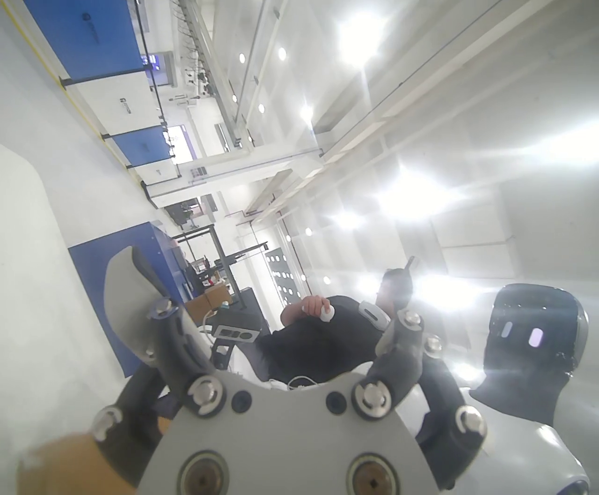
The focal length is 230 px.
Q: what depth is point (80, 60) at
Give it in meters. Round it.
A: 2.33 m
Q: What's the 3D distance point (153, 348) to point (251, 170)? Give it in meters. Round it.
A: 6.23 m
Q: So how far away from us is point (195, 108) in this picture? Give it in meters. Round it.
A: 6.18 m
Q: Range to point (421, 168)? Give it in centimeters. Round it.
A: 437 cm
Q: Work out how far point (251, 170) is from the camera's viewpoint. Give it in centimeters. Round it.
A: 587 cm
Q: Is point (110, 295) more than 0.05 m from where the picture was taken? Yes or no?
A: yes
